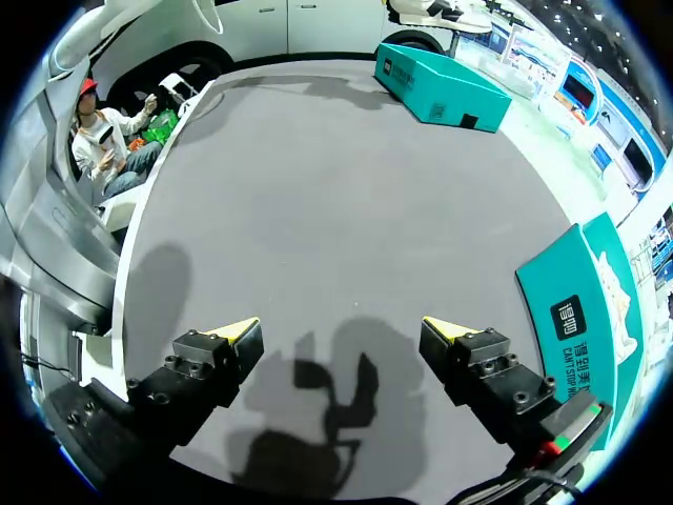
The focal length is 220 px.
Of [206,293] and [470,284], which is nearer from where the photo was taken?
[206,293]

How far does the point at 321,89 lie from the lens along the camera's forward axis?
21.10 inches

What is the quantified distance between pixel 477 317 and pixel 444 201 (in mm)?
191

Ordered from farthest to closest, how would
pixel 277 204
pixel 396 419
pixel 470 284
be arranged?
pixel 277 204 → pixel 470 284 → pixel 396 419

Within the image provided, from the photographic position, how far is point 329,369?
208mm

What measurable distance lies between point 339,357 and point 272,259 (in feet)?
0.464

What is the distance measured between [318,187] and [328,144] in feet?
0.380

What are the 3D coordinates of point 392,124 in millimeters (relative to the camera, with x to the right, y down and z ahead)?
(123, -268, 446)

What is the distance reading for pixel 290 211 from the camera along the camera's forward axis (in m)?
0.307

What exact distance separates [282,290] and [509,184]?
1.656 ft

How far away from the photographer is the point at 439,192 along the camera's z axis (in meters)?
0.344

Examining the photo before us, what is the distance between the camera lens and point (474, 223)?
316 mm

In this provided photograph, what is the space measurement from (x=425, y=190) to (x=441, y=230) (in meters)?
0.079

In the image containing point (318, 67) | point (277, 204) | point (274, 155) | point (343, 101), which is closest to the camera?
point (277, 204)

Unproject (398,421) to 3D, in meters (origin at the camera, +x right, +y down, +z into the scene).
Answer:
(0.064, 0.193, 0.178)

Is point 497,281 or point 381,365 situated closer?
point 381,365

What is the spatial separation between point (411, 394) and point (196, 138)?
62.7cm

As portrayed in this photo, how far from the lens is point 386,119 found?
457 mm

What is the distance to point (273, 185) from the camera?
33.1 centimetres

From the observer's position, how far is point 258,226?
0.957 ft

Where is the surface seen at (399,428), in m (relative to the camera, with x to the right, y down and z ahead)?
(0.065, 0.202, 0.173)

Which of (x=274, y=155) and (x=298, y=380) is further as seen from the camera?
(x=274, y=155)

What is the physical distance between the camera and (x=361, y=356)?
0.217 m
